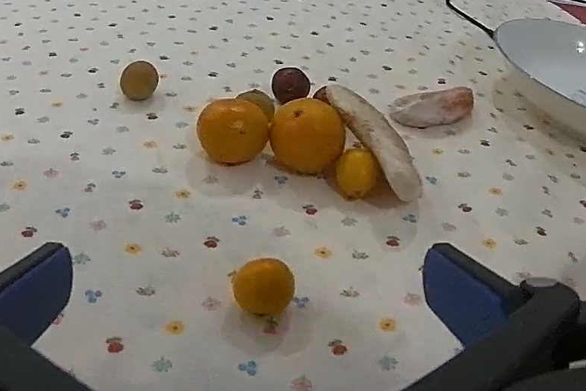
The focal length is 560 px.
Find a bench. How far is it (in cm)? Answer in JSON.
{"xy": [14, 140], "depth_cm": 32.0}
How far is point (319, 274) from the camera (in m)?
0.25
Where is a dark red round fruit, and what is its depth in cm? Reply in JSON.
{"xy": [291, 83], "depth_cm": 37.5}
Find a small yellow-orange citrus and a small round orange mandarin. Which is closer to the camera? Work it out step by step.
Small yellow-orange citrus: pixel (358, 172), depth ~ 29.0 cm
Small round orange mandarin: pixel (262, 285), depth ~ 21.7 cm
Depths: 21.7 < 29.0
Closer to the camera: small round orange mandarin
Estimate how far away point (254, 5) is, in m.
0.55
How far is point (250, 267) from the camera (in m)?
0.22
